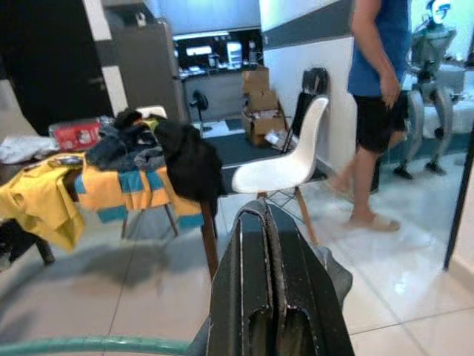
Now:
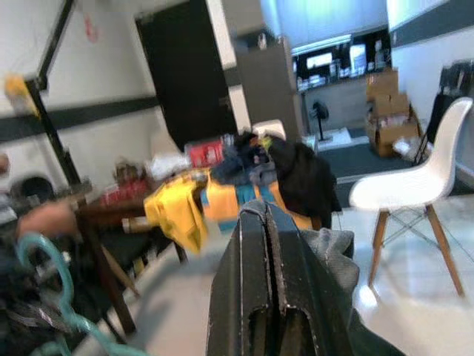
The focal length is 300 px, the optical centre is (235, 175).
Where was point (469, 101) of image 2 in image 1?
[327, 99]
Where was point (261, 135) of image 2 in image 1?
[144, 115]
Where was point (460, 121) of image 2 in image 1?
[319, 116]
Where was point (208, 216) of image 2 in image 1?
[85, 206]
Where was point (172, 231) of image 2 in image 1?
[36, 225]
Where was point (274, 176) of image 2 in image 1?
[162, 160]
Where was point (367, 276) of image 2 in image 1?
hidden
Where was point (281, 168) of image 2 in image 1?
[168, 152]
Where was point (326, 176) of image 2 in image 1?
[214, 160]
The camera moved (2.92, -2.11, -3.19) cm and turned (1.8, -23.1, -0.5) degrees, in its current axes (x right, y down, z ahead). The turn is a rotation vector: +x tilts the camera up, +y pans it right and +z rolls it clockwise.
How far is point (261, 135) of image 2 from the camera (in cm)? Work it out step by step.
Same point in image 1: (144, 115)
Lens distortion: small
Corrected for the turn = (144, 115) rotated by (-1.8, 23.1, 0.5) degrees = (268, 127)
Shift in y = 127 - 135 = -8 px, too small to triangulate
Estimated depth ≈ 112.6 cm
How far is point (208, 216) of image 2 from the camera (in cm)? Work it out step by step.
Same point in image 1: (85, 206)
Lens distortion: small
Corrected for the turn = (85, 206) rotated by (-1.8, 23.1, 0.5) degrees = (216, 211)
Shift in x = 216 - 208 = 8 px, too small to triangulate
Estimated depth ≈ 106.0 cm
